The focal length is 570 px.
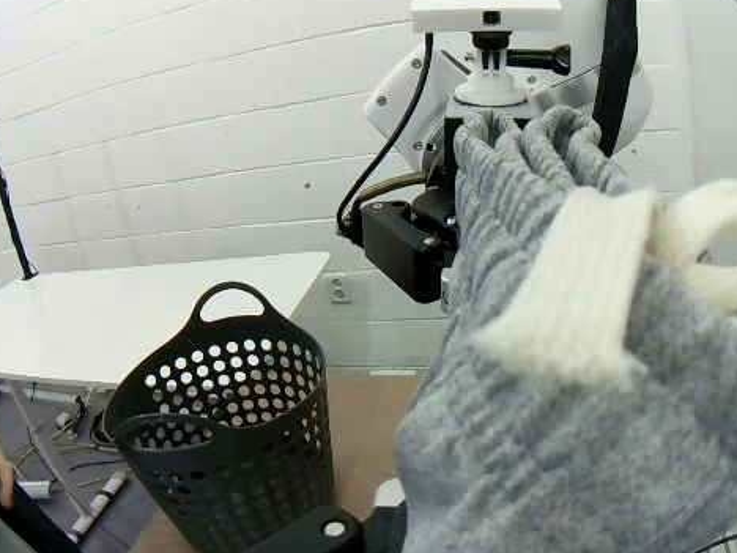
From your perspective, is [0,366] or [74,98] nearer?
[0,366]

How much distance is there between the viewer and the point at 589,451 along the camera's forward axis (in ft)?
0.205

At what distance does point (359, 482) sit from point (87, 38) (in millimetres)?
1876

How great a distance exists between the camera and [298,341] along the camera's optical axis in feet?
2.069

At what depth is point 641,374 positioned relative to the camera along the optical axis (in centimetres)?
6.2

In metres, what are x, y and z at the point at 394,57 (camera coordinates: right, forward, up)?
(0.078, 1.614, 0.653)

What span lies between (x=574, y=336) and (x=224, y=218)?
76.95 inches

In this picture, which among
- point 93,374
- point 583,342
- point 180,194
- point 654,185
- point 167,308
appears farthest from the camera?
point 180,194

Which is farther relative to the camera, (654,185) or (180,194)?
(180,194)

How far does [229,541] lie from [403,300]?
1465mm

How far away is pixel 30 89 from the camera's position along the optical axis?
1.903 metres

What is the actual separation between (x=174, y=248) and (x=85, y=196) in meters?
0.440

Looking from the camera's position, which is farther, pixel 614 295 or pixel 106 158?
pixel 106 158

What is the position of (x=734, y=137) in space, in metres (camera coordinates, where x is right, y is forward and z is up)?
(1.119, 1.450, 0.415)

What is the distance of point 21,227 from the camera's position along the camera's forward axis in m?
2.182

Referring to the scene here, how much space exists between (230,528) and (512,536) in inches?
21.18

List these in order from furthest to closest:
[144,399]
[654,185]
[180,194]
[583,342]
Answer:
[180,194], [654,185], [144,399], [583,342]

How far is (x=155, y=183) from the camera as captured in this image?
1.945m

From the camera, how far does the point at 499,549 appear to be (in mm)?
66

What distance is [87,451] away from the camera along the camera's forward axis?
86.02 inches

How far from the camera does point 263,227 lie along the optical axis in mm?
1917

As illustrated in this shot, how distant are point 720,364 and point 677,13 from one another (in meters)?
1.730

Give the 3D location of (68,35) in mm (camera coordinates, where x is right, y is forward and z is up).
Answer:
(-1120, 1785, 892)
